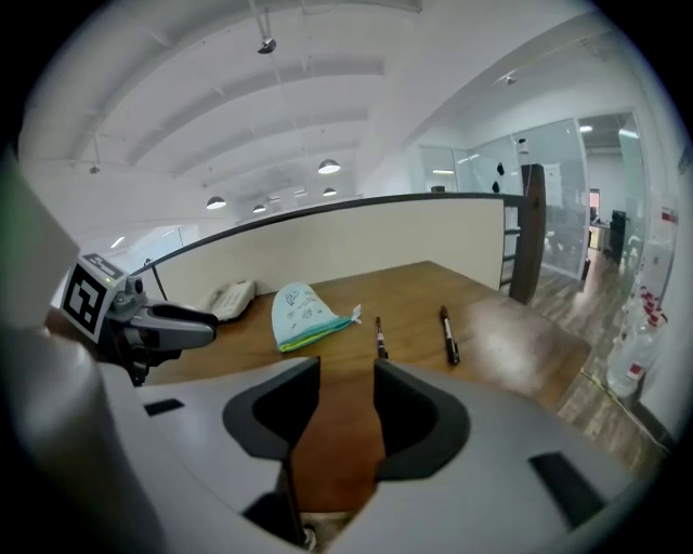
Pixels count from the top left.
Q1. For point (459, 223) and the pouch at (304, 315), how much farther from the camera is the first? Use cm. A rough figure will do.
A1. Around 29cm

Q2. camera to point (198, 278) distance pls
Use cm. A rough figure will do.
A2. Around 55cm

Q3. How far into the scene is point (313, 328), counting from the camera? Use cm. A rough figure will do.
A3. Around 31cm

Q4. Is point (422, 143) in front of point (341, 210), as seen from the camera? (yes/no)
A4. No

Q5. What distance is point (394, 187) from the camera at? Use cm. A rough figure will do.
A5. Around 333cm

